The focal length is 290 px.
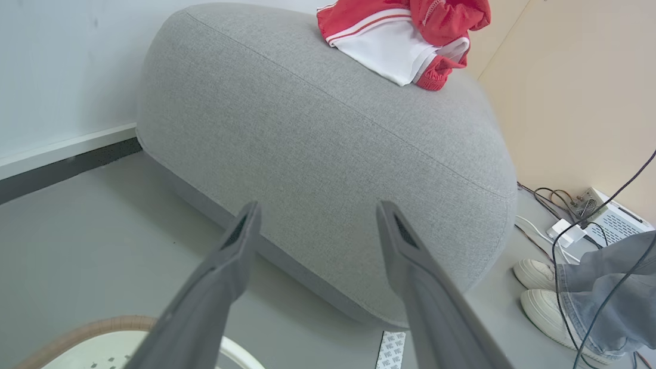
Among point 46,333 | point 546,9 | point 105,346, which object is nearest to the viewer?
point 105,346

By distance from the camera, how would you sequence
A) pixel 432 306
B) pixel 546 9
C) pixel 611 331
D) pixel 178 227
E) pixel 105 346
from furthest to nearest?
pixel 546 9
pixel 611 331
pixel 178 227
pixel 105 346
pixel 432 306

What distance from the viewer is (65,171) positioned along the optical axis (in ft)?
1.435

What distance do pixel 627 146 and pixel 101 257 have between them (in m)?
1.743

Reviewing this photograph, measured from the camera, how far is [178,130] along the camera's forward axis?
38.7 centimetres

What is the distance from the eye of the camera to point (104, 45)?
393 mm

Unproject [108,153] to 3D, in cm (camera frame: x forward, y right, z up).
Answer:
(49.5, -39.3, 5.5)

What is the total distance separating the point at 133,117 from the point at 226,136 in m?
0.279

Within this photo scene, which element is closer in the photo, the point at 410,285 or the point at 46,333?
the point at 410,285

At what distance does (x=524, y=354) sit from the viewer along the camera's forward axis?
58.1 cm

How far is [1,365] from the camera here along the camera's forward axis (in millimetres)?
253

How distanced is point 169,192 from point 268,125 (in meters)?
0.288

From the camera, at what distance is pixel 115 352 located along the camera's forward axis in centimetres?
22.9

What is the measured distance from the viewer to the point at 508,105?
1.287 metres

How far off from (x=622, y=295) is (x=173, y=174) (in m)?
0.885

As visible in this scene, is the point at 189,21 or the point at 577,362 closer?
the point at 189,21

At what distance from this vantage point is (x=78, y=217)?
407 millimetres

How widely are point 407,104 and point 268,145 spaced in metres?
0.175

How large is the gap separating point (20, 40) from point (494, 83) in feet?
4.828

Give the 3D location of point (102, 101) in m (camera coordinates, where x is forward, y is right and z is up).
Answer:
(0.439, -0.361, 0.133)

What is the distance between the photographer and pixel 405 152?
1.053 feet

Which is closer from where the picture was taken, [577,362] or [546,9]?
[577,362]

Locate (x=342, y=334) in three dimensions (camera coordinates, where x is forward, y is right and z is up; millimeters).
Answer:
(454, 21, -233)
